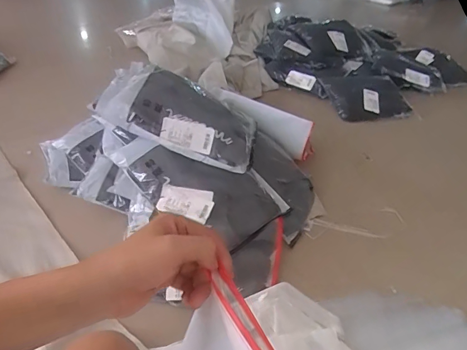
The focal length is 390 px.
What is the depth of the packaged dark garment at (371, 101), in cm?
171.6
